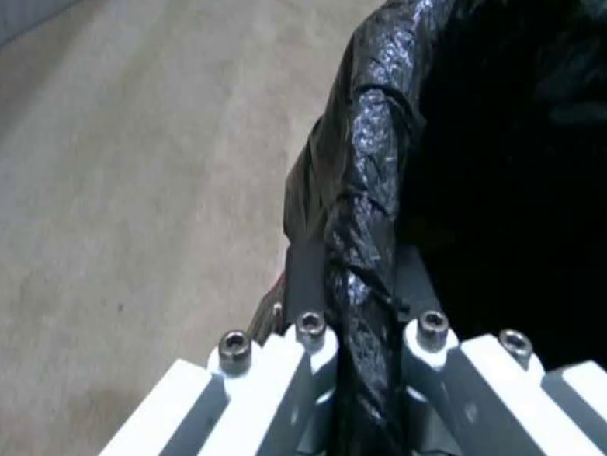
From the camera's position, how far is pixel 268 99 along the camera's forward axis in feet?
2.73

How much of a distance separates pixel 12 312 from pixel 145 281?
0.497 feet

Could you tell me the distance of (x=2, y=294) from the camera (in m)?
0.47

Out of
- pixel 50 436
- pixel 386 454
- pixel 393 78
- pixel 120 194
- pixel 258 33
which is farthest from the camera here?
pixel 258 33

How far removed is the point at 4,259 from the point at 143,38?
47.6 cm

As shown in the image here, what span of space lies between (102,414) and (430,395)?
45.1 centimetres

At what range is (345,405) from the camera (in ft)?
0.30

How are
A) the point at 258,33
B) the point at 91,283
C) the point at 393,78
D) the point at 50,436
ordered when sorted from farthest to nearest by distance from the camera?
the point at 258,33
the point at 91,283
the point at 50,436
the point at 393,78

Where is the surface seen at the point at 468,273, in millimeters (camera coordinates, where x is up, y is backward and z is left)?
(-20, -221, -98)

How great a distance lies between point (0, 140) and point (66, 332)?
0.29 m

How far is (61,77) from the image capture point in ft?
2.30

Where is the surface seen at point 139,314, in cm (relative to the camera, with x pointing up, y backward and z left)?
(-8.6, -50.6, 21.6)

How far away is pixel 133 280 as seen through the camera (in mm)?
529

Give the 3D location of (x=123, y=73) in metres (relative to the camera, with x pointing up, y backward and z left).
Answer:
(0.227, -0.753, 0.350)

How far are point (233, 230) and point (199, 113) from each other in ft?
0.76

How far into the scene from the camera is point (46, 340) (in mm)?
457

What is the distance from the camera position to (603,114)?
0.17 metres

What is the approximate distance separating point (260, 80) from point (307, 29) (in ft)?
0.89

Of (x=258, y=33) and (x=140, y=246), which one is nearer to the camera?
(x=140, y=246)

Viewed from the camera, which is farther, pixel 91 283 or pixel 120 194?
pixel 120 194

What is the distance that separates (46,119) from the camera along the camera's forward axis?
637mm

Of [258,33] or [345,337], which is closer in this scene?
[345,337]

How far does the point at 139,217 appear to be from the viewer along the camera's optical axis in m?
0.59
